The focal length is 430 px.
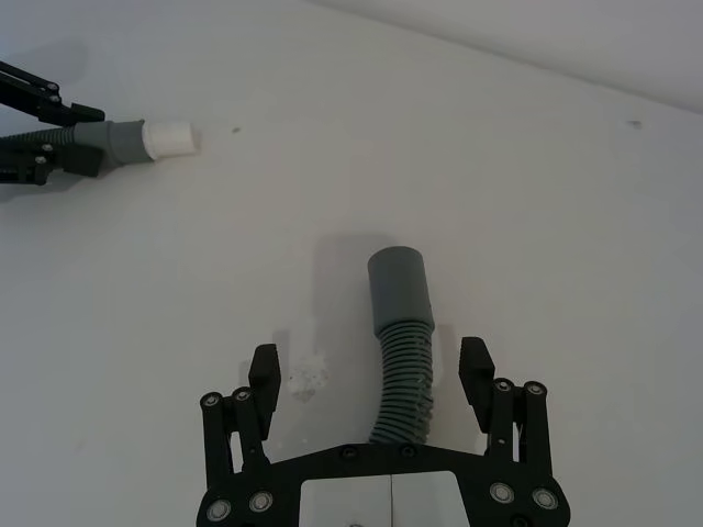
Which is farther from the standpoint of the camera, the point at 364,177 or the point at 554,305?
the point at 364,177

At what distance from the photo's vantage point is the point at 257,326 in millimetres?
208

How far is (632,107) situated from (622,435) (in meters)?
0.240

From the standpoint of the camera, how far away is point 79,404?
18.7 cm

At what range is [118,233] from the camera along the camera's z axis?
0.237m

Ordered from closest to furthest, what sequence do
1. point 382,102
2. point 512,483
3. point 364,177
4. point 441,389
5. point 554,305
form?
point 512,483, point 441,389, point 554,305, point 364,177, point 382,102

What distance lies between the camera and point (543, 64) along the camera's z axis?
14.06 inches

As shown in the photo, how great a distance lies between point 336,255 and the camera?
231 millimetres

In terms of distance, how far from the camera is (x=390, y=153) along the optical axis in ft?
0.897

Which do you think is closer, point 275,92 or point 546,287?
point 546,287

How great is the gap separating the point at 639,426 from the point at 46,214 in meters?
0.321

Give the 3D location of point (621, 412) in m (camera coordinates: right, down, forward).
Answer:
(0.119, 0.066, 0.190)

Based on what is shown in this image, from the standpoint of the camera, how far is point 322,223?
0.795 ft

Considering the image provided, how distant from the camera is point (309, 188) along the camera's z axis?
256 millimetres

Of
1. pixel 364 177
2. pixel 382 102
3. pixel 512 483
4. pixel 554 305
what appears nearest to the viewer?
pixel 512 483

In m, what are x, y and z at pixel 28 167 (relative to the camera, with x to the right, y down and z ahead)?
(-0.172, -0.051, 0.225)

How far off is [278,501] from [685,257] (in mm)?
248

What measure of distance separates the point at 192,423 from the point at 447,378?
114 mm

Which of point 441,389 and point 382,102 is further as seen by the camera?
point 382,102

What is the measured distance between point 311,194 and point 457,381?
0.132m

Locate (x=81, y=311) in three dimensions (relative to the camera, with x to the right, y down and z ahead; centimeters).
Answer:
(-13.4, 2.4, 21.2)

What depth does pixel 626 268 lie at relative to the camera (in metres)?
0.228

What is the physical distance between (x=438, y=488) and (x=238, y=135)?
0.245 meters
